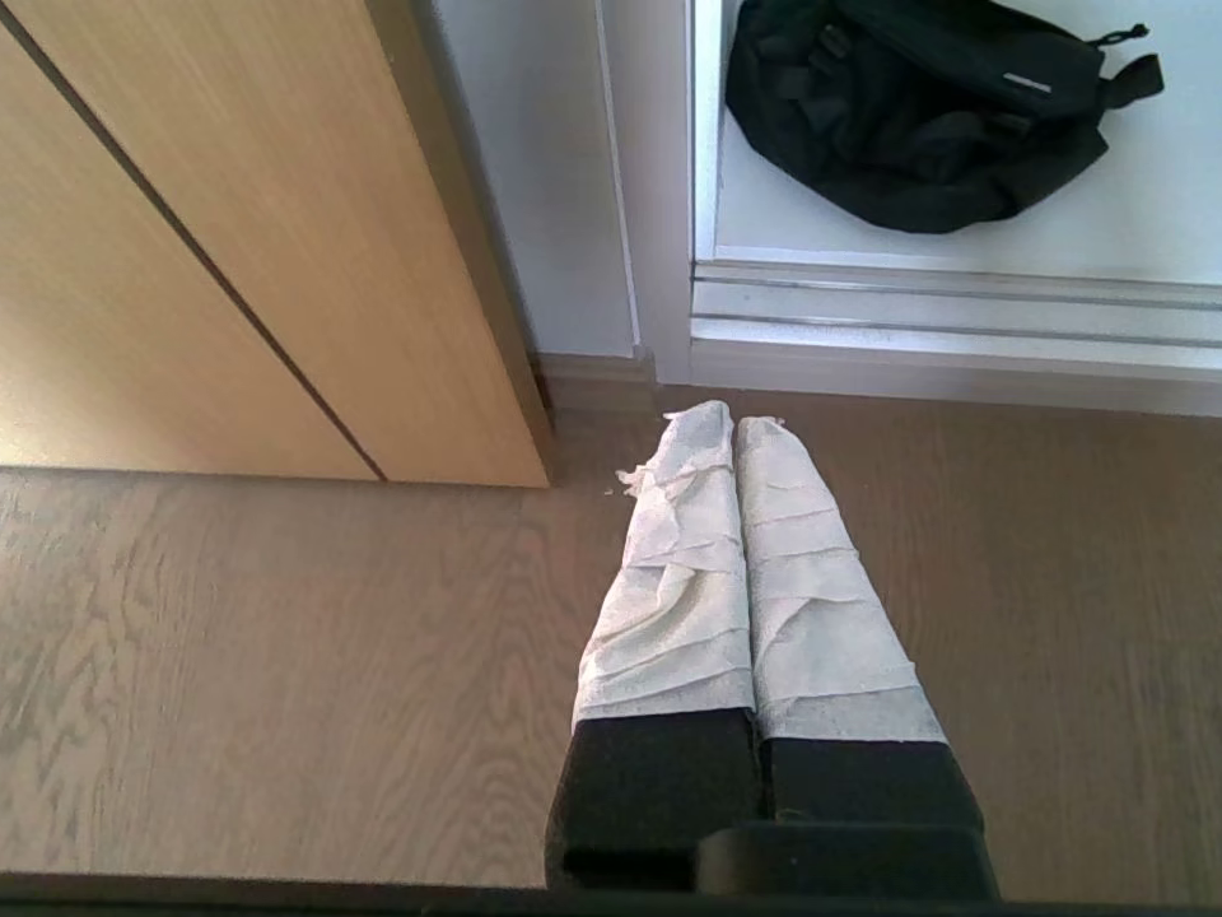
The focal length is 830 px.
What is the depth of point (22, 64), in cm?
35.3
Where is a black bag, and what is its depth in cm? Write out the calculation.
Position in the image: (926, 103)
Endpoints: (735, 116), (1101, 116)
Apparent span = 1101 - 735 = 366 px
True span: about 34.9 cm
Depth = focal length * true span / apparent span = 830 * 34.9 / 366 = 79.1 cm
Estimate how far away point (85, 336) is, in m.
0.56
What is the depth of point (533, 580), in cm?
74.8
